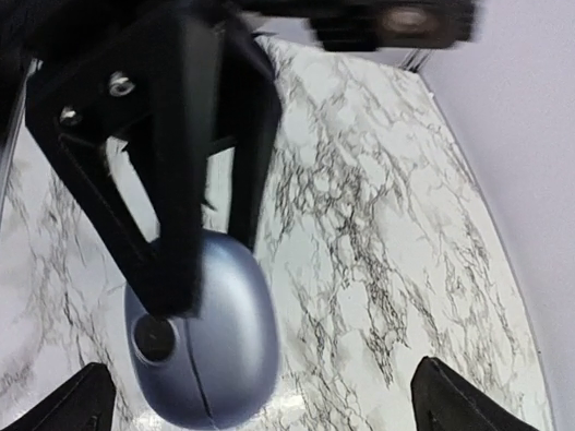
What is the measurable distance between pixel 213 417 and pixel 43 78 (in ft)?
0.38

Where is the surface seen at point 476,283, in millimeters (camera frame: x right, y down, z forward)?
(279, 101, 503)

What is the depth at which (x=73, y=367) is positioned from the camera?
26.3 centimetres

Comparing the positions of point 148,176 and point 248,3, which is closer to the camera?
point 248,3

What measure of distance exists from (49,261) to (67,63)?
26.8 centimetres

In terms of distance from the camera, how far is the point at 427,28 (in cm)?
9.8

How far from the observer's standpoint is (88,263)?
309 millimetres

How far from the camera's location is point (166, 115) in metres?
0.09

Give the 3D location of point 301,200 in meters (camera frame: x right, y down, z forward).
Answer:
(0.017, -0.018, 0.445)

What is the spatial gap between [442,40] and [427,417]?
112 millimetres

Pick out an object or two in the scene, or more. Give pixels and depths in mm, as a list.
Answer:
- case (211,342): 97 mm

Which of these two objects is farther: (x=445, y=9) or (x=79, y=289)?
(x=79, y=289)

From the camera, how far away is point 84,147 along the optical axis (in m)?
0.10

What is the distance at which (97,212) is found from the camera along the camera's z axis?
97 millimetres

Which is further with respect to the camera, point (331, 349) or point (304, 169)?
point (304, 169)

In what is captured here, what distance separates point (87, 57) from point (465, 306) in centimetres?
51.9

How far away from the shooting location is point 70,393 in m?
0.07

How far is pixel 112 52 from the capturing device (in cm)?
8.4
